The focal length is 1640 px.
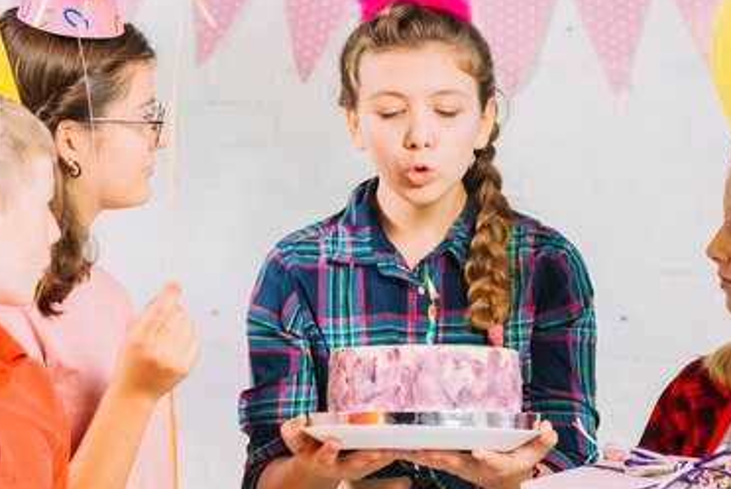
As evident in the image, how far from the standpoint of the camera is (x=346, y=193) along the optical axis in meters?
3.36

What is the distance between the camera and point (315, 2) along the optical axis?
131 inches

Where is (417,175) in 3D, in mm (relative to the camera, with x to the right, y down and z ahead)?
(66, -87, 2074)

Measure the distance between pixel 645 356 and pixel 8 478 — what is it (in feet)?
6.21

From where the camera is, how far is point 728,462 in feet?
5.79

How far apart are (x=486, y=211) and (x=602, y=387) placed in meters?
1.34

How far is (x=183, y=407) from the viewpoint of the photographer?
3396mm

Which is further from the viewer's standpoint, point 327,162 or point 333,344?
point 327,162

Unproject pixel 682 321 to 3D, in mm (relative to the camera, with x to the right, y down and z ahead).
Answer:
(650, 157, 3338)

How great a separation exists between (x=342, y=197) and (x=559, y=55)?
527mm

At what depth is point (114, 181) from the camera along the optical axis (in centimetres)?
226

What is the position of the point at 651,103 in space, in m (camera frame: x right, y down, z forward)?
(0.59, -0.29, 3.34)

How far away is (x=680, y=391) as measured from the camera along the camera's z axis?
2057 mm

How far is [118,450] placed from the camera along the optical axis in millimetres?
1960

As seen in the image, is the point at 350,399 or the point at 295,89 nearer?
the point at 350,399

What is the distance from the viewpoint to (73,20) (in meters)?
2.26

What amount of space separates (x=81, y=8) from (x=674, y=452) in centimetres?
100

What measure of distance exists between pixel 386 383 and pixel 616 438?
5.09 ft

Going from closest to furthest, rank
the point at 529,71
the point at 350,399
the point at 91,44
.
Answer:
the point at 350,399 → the point at 91,44 → the point at 529,71

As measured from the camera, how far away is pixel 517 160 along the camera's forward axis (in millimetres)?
3337

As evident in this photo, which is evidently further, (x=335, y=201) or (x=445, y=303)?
(x=335, y=201)

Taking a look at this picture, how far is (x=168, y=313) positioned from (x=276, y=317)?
0.18 metres

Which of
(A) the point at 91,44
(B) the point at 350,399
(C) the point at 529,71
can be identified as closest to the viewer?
(B) the point at 350,399
